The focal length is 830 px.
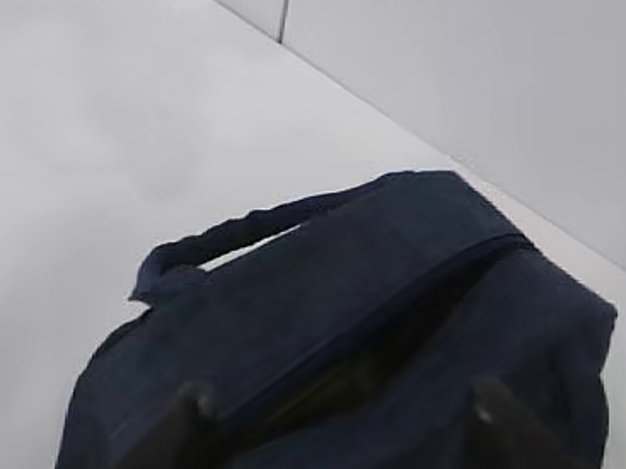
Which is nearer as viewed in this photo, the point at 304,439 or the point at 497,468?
the point at 497,468

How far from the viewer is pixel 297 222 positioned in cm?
43.1

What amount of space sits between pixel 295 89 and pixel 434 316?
0.419 m

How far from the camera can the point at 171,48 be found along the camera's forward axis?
751 millimetres

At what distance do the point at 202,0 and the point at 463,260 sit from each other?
542mm

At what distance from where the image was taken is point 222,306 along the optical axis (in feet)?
1.043

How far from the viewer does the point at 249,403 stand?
295 millimetres

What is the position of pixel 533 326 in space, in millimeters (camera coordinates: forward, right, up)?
(332, 88, -37)

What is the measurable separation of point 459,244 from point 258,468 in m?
0.136

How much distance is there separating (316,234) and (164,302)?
2.78 inches

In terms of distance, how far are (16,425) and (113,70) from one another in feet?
1.132

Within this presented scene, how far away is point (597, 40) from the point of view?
56.8cm

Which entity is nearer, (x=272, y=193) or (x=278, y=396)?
(x=278, y=396)

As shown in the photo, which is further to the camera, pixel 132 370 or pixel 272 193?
pixel 272 193

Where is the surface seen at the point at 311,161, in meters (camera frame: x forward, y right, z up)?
(0.671, -0.001, 0.059)

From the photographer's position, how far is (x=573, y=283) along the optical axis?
36.1cm

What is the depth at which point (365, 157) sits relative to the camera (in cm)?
68.5

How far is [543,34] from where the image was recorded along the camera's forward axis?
595 mm

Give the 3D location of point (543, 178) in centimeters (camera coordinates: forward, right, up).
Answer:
(65.1, 18.0, 4.4)

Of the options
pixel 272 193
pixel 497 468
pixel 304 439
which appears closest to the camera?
pixel 497 468

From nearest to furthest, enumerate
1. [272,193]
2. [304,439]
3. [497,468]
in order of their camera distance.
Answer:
[497,468], [304,439], [272,193]

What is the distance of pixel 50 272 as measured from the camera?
549 millimetres

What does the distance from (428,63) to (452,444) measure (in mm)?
433
